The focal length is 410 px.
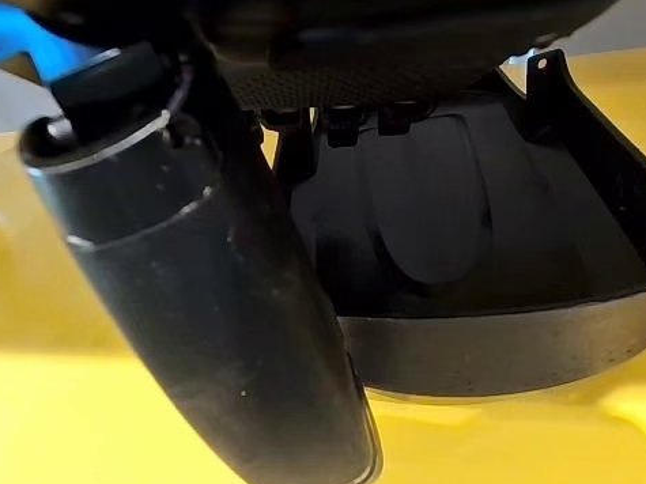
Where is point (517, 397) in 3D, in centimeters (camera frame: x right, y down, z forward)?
(5.8, 4.7, 12.5)

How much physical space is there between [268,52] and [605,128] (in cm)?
16.9

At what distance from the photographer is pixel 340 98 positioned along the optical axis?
0.236 ft

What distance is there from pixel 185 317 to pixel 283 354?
0.057 feet

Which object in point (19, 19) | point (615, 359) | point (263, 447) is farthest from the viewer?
point (615, 359)

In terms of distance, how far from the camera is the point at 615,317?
0.100 meters

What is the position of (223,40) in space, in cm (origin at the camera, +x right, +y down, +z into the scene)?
(-1.3, -2.6, 5.4)

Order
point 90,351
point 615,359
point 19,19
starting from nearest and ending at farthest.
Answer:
point 19,19
point 615,359
point 90,351

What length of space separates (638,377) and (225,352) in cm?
12.6

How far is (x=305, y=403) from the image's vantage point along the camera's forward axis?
71 millimetres

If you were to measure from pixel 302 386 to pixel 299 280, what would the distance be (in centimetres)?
1.9

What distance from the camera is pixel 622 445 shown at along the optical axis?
110 mm

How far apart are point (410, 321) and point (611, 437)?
6.7cm

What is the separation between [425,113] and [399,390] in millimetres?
72

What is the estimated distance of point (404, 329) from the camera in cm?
9.8

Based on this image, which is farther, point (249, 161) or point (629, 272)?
point (629, 272)

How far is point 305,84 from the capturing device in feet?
0.216

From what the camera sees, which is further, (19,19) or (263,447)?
(263,447)

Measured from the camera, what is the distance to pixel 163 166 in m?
0.050

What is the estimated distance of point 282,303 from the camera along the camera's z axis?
0.064 m

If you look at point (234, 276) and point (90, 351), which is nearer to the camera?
point (234, 276)

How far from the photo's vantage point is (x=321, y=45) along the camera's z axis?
5.6 centimetres

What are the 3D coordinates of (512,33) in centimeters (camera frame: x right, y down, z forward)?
(2.5, -2.8, 5.6)
